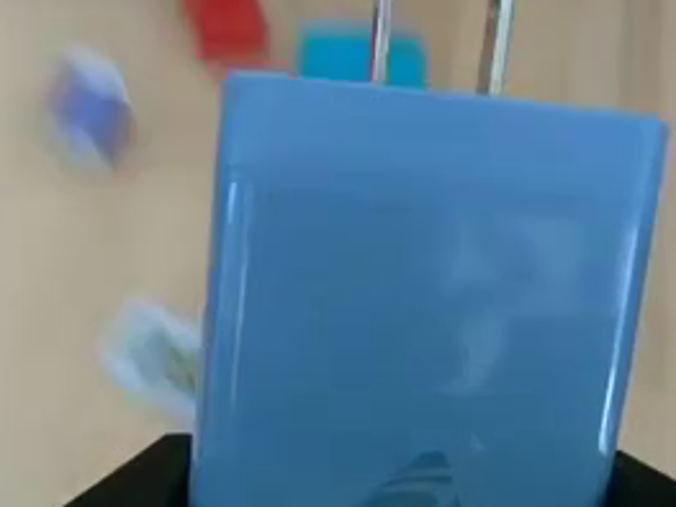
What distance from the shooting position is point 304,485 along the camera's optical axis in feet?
0.259

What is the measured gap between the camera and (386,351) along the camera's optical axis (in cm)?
7.8

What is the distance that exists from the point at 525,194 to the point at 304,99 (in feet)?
0.072

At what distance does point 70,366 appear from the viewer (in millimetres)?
365

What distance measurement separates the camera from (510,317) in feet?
0.258

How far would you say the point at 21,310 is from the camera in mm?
368

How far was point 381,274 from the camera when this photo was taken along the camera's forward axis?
7.7 centimetres

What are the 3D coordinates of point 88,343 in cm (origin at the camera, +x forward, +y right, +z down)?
(37.0, -11.3, 4.1)

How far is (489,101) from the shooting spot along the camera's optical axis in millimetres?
77

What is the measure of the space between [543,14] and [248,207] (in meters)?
0.440

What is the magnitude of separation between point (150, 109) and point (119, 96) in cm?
2.6

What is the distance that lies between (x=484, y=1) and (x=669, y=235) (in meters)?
0.161

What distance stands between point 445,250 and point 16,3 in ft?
1.290

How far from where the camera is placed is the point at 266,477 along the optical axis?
7.9cm

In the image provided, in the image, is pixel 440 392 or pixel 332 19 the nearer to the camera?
pixel 440 392

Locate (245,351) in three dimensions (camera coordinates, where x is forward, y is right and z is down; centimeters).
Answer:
(7.7, -0.9, 0.9)

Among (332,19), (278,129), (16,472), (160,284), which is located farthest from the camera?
(332,19)

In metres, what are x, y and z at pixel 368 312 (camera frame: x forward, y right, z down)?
(0.077, 0.003, 0.006)

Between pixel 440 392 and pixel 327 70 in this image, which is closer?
pixel 440 392

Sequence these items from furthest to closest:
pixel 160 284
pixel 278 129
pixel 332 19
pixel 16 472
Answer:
pixel 332 19 → pixel 160 284 → pixel 16 472 → pixel 278 129

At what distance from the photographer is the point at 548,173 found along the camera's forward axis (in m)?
0.078

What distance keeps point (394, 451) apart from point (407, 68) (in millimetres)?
369
